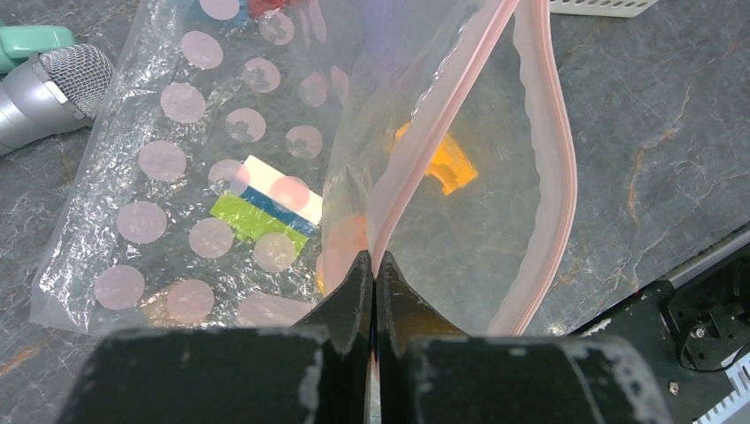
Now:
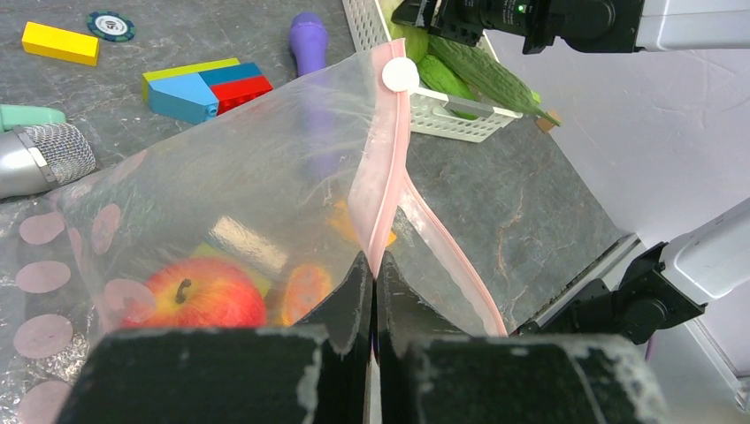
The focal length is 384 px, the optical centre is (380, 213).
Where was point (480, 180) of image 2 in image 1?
[621, 77]
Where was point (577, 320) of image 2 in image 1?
[737, 285]
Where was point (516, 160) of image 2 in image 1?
[690, 39]
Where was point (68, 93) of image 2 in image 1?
[80, 0]
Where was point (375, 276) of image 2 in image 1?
on the gripper
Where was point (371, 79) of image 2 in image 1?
out of view
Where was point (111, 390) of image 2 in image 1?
on the gripper
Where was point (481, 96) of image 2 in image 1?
out of view
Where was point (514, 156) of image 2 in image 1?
[687, 33]
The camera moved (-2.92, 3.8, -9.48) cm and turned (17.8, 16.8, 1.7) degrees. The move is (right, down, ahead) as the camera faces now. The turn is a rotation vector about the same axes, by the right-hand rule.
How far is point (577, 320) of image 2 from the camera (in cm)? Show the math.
In image 1: (737, 285)
Lens distortion: small
With the camera's turn undone = (737, 285) rotated by (-17.8, -16.8, -1.7) degrees = (593, 384)
Disparity in y = 384 − 320 = 64 px
Pixels from centre = 384 − 213 = 171 px
Depth = (focal length × move down − pixels from centre × move ahead) ÷ disparity = (384 × 3.8 − 171 × (-9.48)) ÷ 64 = (1459.2 − (-1621.08)) ÷ 64 = 3080.28 ÷ 64 = 48.1 cm
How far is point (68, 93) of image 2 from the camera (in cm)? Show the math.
In image 1: (80, 0)
Lens distortion: small
With the camera's turn undone = (80, 0) rotated by (-17.8, -16.8, -1.7) degrees = (-103, 107)
Disparity in x = -103 − 68 = -171 px
Pixels from centre = -103 − 380 = -483 px
Depth = (focal length × move right − pixels from centre × move ahead) ÷ disparity = (384 × (-2.92) − (-483) × (-9.48)) ÷ (-171) = (-1121.28 − 4578.84) ÷ (-171) = -5700.12 ÷ (-171) = 33.3 cm
